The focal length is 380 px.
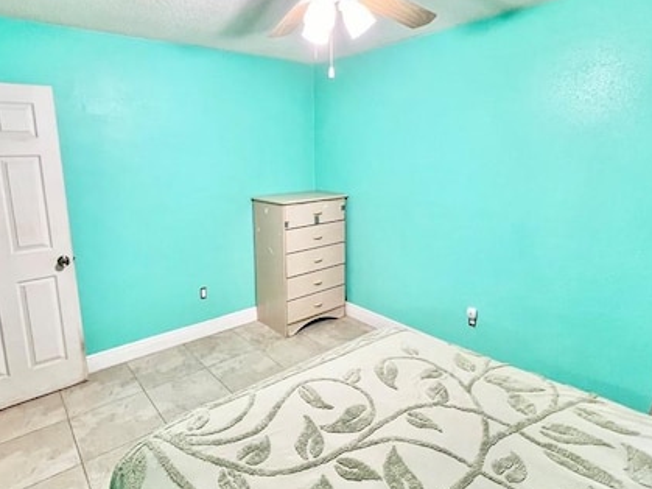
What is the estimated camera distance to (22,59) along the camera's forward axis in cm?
210

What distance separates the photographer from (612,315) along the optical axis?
2127 mm

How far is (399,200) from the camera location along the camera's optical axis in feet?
9.81

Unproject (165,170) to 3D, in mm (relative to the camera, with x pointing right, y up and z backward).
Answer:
(-1182, 552, -2745)

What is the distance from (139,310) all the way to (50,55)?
176cm

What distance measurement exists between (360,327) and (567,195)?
1.90 m

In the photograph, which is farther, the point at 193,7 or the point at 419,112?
the point at 419,112

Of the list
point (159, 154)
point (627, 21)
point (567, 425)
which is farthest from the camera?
point (159, 154)

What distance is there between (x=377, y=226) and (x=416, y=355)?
5.14ft

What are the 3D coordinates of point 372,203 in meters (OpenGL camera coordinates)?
(0.38, 0.35, -3.19)

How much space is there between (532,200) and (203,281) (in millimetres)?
2427

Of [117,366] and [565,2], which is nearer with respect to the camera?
[565,2]

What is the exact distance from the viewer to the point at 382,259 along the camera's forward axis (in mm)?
3226

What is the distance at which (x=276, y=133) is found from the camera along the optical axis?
10.8ft

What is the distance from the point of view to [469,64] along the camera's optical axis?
2421 mm

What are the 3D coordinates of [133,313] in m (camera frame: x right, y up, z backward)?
(-1.42, -0.50, -2.79)

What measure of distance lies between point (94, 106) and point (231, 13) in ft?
3.60

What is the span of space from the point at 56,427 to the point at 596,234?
3119 mm

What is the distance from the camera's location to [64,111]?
2.28 meters

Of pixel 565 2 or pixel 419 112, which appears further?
pixel 419 112

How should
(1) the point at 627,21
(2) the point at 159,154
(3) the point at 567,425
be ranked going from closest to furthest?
(3) the point at 567,425, (1) the point at 627,21, (2) the point at 159,154

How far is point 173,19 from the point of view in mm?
2125

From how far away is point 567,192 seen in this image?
2.17 metres
